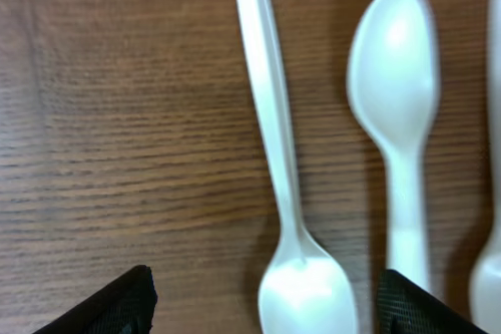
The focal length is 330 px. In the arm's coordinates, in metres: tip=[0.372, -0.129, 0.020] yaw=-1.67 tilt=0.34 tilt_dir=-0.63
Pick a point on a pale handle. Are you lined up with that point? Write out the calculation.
Pale handle: pixel (409, 253)
Spot straight below the gripper: (250, 242)
Error right in the picture: about 0.063 m
Error up in the picture: about -0.005 m
Picture right, in the arm's axes = (cos(yaw), sin(yaw)) = (cos(-1.67), sin(-1.67)) = (-0.099, -0.995)
Picture up, in the arm's axes = (-sin(yaw), cos(yaw)) = (0.995, -0.099)
Move = error right * picture right + error up * picture up = 0.063 * (-0.099, -0.995) + (-0.005) * (0.995, -0.099) = (-0.011, -0.062) m
New position = tip + move = (0.372, -0.129) + (-0.011, -0.062) = (0.361, -0.191) m
Distance to move = sqrt((-0.011)^2 + (-0.062)^2) = 0.063 m
Lined up (within 0.02 m)? 0.063 >= 0.02, so no
